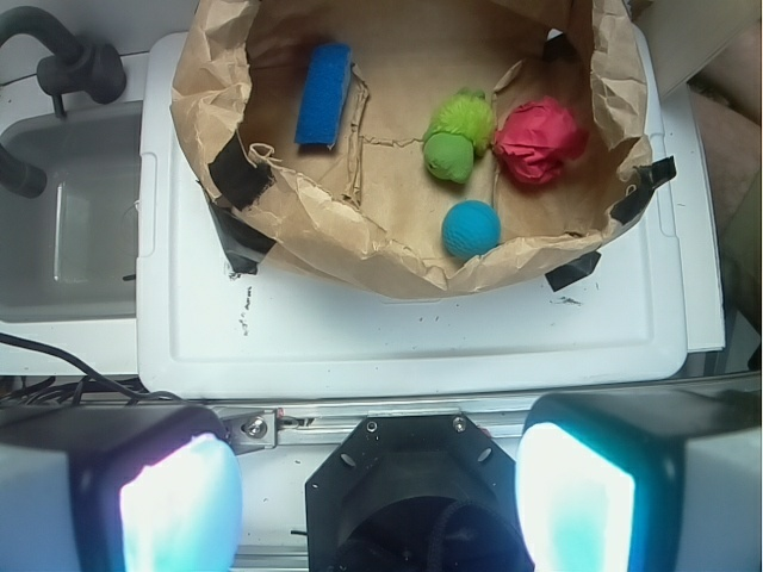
### A card covers exactly one half of the image, right or left. Which half must it be if the red paper near 539,137 is showing?
Left.

### Trimming the picture strip by strip from its bottom, does the green plush toy survive longer than the blue ball?
Yes.

